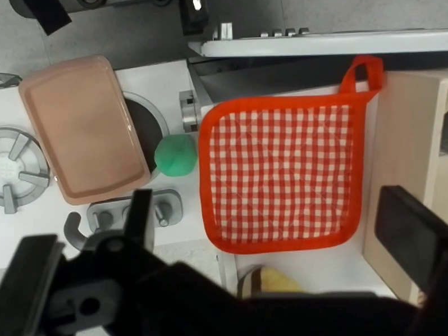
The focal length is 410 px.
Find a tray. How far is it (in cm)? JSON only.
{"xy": [84, 128], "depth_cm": 64.5}
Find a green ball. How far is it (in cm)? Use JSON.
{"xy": [176, 155], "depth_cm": 60.6}
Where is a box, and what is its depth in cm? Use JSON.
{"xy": [405, 142], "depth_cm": 23.2}
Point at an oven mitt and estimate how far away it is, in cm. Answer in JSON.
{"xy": [282, 173], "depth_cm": 27.4}
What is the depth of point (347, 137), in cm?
26.4
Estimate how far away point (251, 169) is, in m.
0.27
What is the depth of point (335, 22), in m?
1.04
